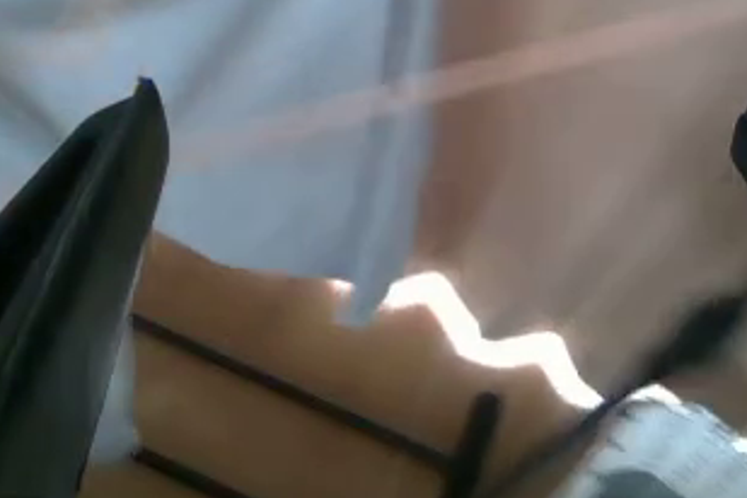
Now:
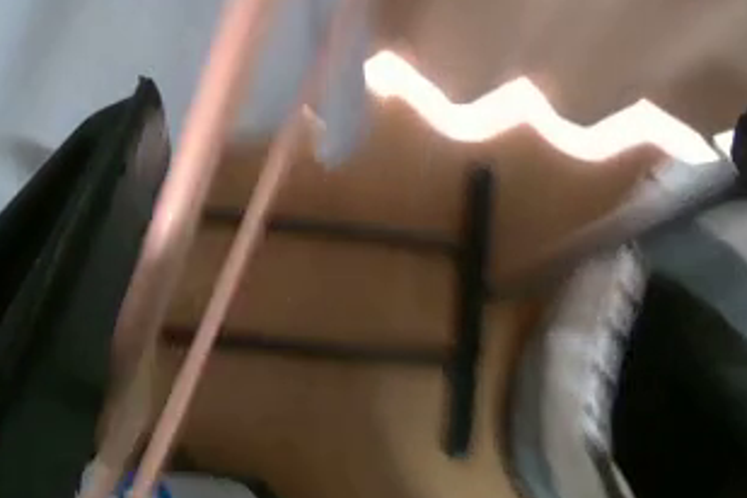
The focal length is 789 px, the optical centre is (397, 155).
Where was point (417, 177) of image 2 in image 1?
[428, 387]
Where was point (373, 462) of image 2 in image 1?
out of view
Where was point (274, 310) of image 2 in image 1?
[260, 474]
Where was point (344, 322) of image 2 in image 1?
out of view
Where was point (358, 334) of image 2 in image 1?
out of view
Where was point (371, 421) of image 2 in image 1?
out of view
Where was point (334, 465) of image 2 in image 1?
out of view
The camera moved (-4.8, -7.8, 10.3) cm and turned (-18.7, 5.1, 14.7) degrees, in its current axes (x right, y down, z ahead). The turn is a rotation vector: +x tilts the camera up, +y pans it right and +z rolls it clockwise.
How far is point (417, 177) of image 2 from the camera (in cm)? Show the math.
Match in image 1: (428, 387)
Lens distortion: small
With the camera's turn undone = (428, 387) rotated by (18.7, -5.1, -14.7) degrees = (381, 120)
Shift in y = 120 - 177 = -57 px
Pixels from centre = 120 - 155 = -35 px
Depth = (focal length * move down - pixels from centre * move ahead) / shift = (789 * (-7.8) - (-35) * 10.3) / (-57) = (-6154.2 - (-360.5)) / (-57) = -5793.7 / (-57) = 101.6 cm
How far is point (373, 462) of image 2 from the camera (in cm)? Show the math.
Match in image 1: out of view, so can't triangulate
Depth: about 94.2 cm
